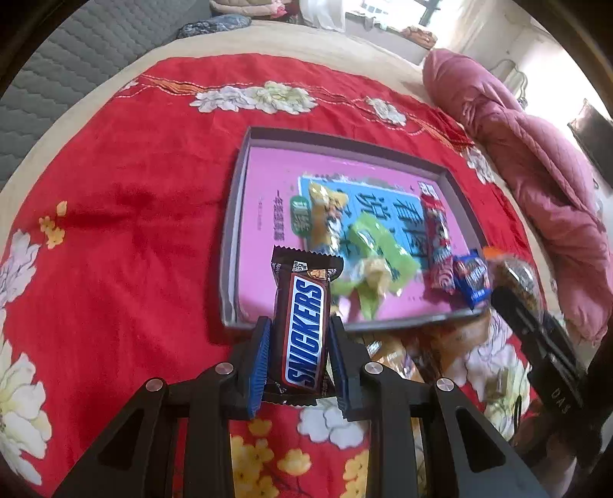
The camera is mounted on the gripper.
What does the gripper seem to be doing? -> It seems to be moving a wrapped snack bar to or from a tray of other packets.
Estimate how far the crumpled green wrapper at pixel [372, 264] lies from the long red packet at pixel [437, 234] in the physical scene. [mm] -> 100 mm
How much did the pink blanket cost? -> The photo doesn't show a price for the blanket, so I can't tell.
What's the depth to the crumpled green wrapper at pixel [372, 264] in mm? -> 179 mm
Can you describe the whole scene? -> A black gripper holds a Snickers bar in front of a grey-rimmed tray with a pink base, which has several colourful packets in it. The tray rests on a red cloth with white and yellow flowers, and more packets lie beside it. Behind it are a pink blanket, some grey quilted fabric and a bright window.
Distance of the spot at pixel [326, 218] from the lens in mm? -> 185 mm
